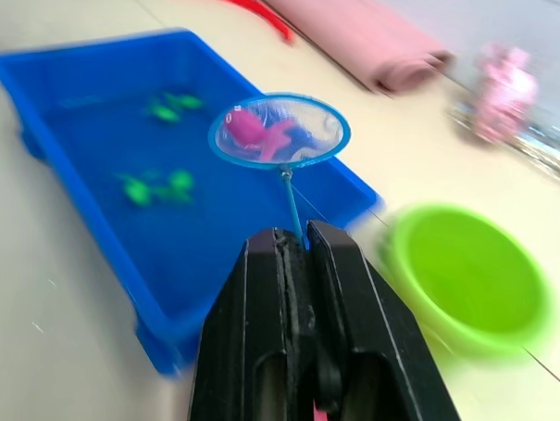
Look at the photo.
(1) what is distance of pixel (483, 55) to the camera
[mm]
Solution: 633 mm
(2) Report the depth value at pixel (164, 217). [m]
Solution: 0.317 m
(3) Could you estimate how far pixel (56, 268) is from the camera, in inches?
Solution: 11.0 in
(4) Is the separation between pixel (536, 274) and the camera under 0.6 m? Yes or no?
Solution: Yes
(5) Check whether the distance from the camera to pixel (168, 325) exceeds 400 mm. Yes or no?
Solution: No
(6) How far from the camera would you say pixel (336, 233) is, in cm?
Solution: 7.9 cm
